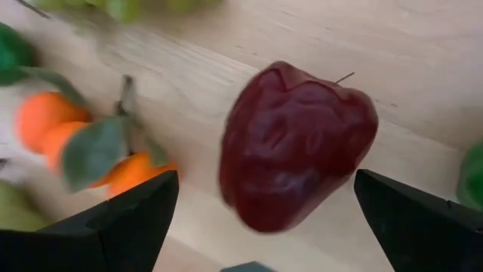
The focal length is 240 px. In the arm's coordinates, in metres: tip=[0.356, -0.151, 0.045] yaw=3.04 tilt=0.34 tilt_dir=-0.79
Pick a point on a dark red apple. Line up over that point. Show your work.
Dark red apple: pixel (297, 143)
Going straight down, the gripper lands at: (265, 179)
Error right in the image ≈ 0.014 m
Error up in the image ≈ 0.019 m
Image right, in the arm's axes = (cos(yaw), sin(yaw)) = (cos(3.04), sin(3.04)) = (-0.995, 0.101)
Image up, in the arm's axes = (-sin(yaw), cos(yaw)) = (-0.101, -0.995)
Move = error right * image right + error up * image up = 0.014 * (-0.995, 0.101) + 0.019 * (-0.101, -0.995) = (-0.016, -0.017) m
Target = tip + move = (0.356, -0.151) + (-0.016, -0.017) = (0.340, -0.168) m
Length of the move = sqrt((-0.016)^2 + (-0.017)^2) = 0.023 m
Lined up to begin with (within 0.02 m)? 0.023 >= 0.02, so no
